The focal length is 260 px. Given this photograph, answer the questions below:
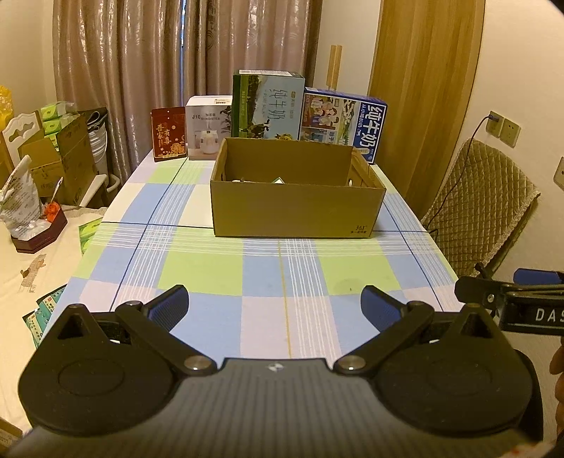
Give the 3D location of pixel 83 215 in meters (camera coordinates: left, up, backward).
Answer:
(0.834, 0.033, -0.921)

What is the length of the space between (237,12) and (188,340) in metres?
1.662

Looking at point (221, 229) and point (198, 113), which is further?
point (198, 113)

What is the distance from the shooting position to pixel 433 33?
0.648 m

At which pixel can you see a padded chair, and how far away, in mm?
(483,208), 757 mm

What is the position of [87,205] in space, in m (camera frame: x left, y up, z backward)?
(0.982, 0.093, -1.123)

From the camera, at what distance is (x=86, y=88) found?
1.320 m

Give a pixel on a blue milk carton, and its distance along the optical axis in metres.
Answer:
(344, 123), 0.787 metres

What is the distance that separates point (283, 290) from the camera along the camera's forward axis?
1.443 feet

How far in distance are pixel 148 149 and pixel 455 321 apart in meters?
1.932

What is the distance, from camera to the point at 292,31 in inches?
51.35

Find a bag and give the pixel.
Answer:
(18, 201)

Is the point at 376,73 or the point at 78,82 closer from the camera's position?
the point at 376,73

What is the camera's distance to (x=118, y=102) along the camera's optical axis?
1374 mm

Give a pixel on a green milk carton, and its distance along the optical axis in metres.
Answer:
[268,106], 0.705 metres

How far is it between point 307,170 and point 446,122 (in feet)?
2.405

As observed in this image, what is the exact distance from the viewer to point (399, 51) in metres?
0.707

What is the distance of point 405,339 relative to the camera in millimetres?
67

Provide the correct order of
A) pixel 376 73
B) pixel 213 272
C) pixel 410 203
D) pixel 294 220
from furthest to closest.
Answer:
pixel 410 203 > pixel 376 73 > pixel 294 220 > pixel 213 272

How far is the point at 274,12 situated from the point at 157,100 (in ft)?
3.083

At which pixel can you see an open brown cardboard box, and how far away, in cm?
(296,211), 50.0 cm

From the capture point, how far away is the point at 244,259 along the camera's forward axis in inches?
19.33

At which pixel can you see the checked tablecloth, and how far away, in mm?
(247, 275), 459 mm
